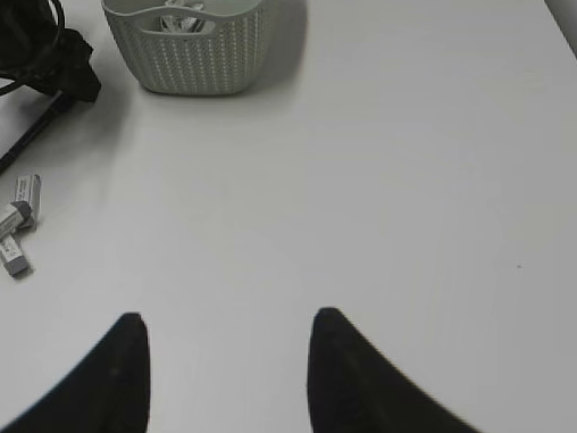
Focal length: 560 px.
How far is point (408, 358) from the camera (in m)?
0.360
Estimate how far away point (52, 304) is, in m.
0.406
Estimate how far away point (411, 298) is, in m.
0.386
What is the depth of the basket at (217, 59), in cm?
50.2
